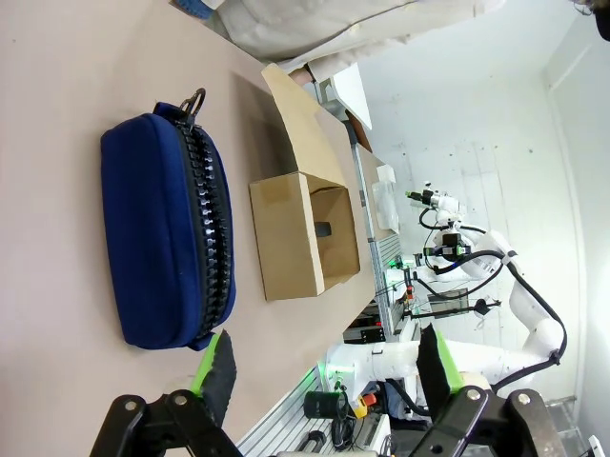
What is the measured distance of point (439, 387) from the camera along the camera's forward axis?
106 mm

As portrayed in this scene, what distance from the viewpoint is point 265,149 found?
1.950ft

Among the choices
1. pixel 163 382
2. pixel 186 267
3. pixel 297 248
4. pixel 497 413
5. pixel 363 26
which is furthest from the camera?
pixel 363 26

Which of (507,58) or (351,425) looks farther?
(507,58)

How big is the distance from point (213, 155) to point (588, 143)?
3.308 metres

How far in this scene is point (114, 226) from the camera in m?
0.269

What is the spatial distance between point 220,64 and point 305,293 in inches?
15.00

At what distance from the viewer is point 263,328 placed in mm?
497

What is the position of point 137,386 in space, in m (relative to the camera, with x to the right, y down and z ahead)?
(-0.159, 0.144, 0.278)

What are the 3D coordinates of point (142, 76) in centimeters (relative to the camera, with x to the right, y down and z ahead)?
(-18.7, -18.1, 33.8)

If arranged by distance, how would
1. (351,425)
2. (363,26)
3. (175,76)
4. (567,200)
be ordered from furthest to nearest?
1. (567,200)
2. (351,425)
3. (363,26)
4. (175,76)

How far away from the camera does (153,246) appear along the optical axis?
0.836 feet

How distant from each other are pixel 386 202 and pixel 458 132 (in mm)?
1558

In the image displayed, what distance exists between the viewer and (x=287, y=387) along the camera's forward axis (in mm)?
525

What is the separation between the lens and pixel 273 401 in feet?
1.569

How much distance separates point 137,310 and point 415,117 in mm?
3497

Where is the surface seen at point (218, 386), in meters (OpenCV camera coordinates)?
(-0.031, 0.055, 0.114)

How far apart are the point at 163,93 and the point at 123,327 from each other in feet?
0.897

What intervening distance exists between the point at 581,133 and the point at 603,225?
0.844 meters

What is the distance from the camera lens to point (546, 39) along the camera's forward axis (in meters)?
2.040

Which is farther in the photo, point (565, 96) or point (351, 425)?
point (565, 96)

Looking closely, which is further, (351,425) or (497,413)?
(351,425)

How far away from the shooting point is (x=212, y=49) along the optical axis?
47.7 cm
